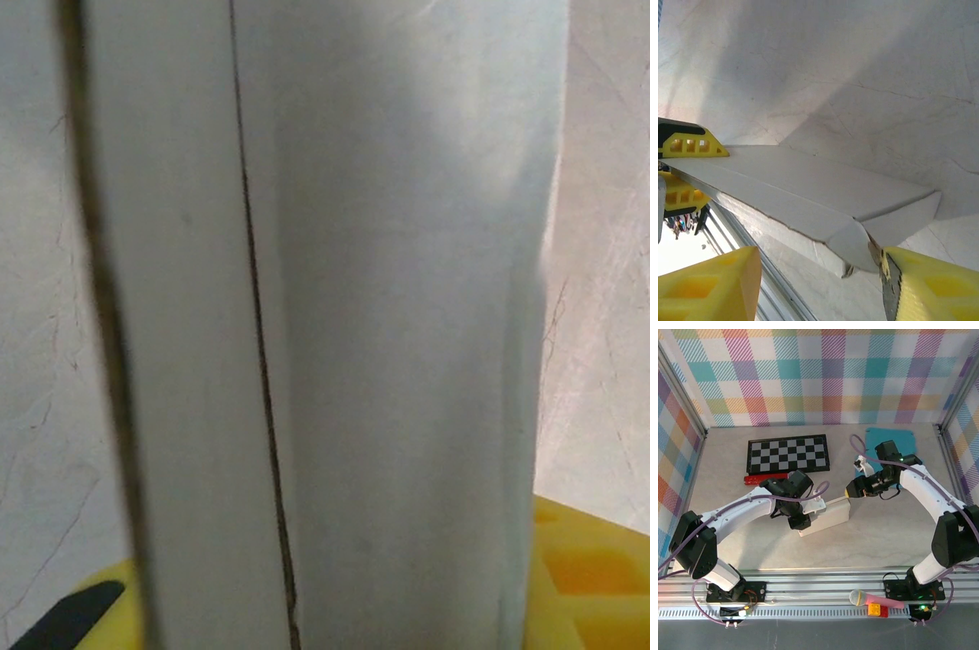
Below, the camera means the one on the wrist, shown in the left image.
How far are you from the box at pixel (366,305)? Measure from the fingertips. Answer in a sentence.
The gap between the jaw tips and the box at pixel (366,305) is about 4.9 cm.
